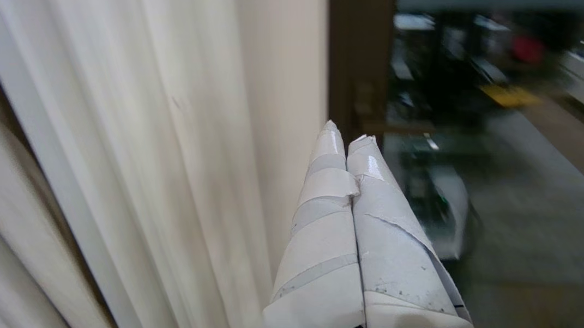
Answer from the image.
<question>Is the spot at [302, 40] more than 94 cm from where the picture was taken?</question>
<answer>No.</answer>
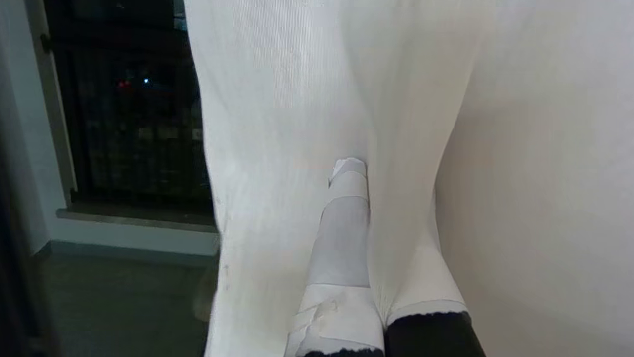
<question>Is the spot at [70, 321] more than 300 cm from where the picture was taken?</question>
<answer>No.</answer>
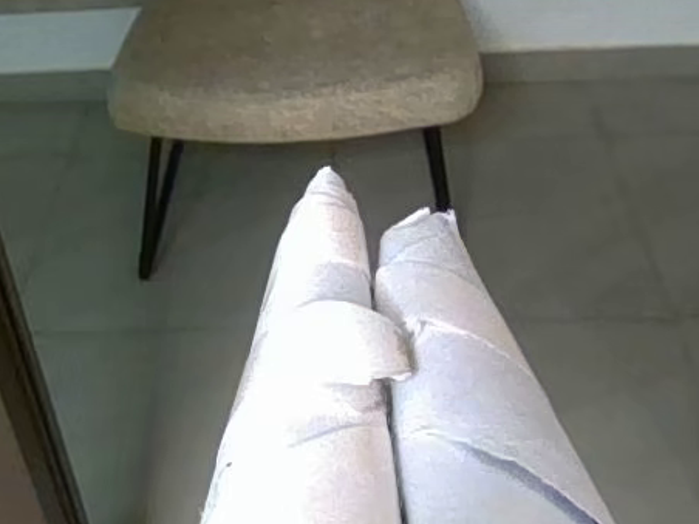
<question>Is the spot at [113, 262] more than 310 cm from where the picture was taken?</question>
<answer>No.</answer>
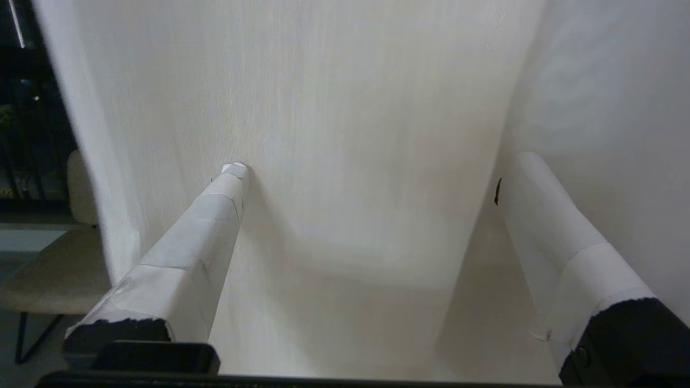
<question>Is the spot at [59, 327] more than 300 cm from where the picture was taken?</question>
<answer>No.</answer>
